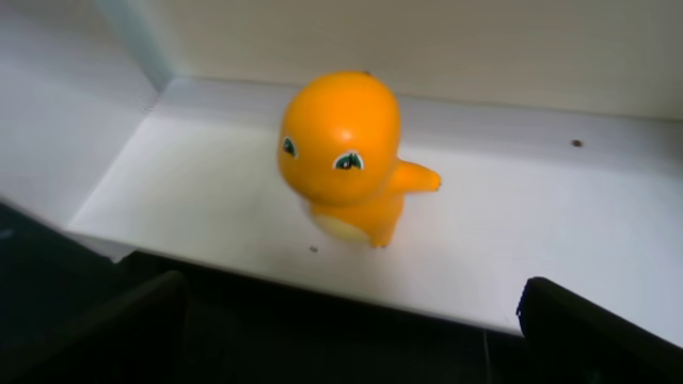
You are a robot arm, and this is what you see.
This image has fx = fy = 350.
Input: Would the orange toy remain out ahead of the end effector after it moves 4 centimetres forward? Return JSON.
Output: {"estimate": true}
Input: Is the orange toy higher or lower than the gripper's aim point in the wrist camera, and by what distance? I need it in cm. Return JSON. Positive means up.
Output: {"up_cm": 1.5}
